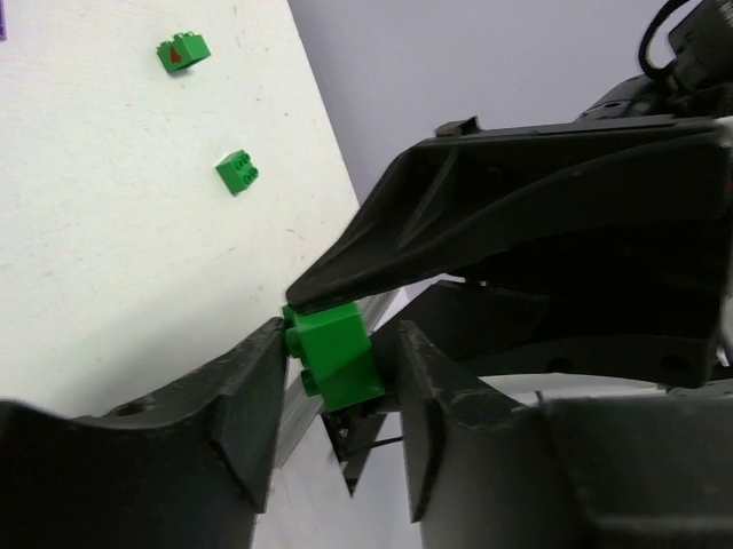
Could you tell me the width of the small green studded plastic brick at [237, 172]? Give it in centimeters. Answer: Something like 3.3 cm.
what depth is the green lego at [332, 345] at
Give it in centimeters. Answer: Maybe 13.2 cm.
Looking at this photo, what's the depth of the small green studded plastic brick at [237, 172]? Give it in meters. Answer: I'd estimate 0.441 m.
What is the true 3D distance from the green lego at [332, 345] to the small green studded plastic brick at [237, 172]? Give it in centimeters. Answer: ~35.1 cm
